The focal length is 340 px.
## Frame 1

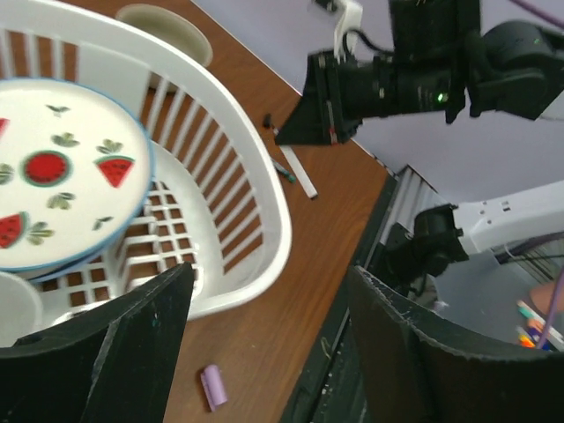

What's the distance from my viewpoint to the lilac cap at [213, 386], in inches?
Maybe 14.2 inches.
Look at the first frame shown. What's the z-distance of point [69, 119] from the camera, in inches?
It's about 13.8 inches away.
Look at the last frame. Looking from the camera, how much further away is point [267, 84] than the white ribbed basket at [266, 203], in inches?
Just about 13.9 inches.
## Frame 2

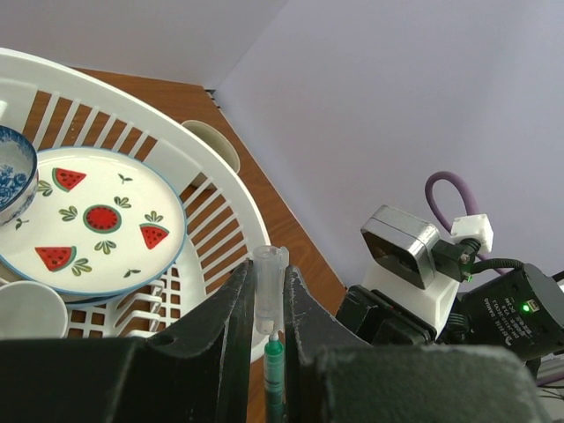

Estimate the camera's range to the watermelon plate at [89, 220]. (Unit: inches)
Its depth is about 15.4 inches.
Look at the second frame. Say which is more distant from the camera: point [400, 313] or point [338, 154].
Point [338, 154] is more distant.
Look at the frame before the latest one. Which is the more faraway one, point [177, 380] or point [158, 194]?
Point [158, 194], I'd say.
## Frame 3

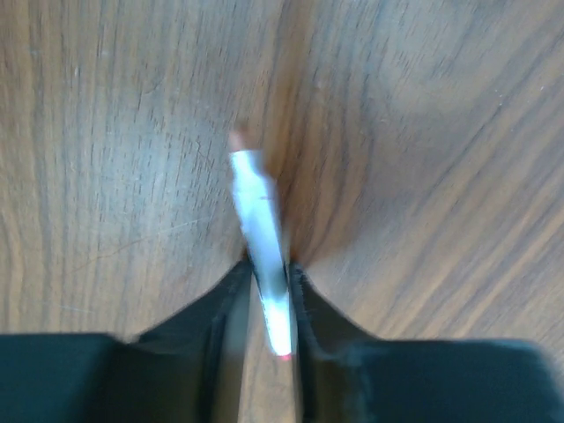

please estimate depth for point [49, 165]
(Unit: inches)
About 5.1 inches from the camera.
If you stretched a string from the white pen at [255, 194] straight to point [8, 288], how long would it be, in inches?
roughly 5.1 inches
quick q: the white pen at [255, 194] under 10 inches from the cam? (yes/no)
yes
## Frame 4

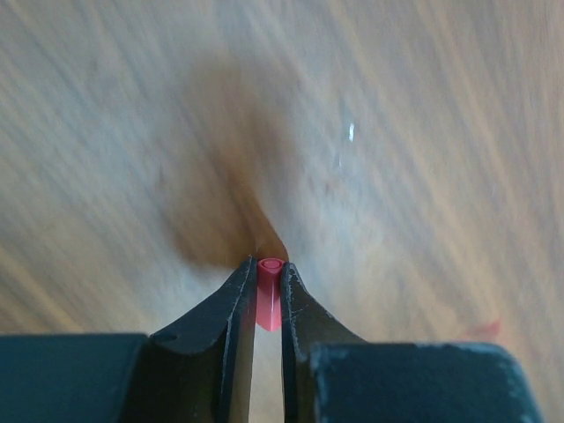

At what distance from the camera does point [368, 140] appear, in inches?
It's roughly 5.4 inches from the lens.
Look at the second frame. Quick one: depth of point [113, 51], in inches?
The camera is 25.8 inches from point [113, 51].
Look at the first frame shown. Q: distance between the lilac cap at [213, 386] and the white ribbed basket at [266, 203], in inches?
Straight line: 7.9 inches.
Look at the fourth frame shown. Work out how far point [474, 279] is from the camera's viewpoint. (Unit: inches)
Point [474, 279] sits about 6.7 inches away.
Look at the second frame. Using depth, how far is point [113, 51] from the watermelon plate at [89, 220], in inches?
Roughly 16.8 inches in a straight line.
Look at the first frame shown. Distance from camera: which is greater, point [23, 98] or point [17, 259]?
The farther one is point [23, 98].
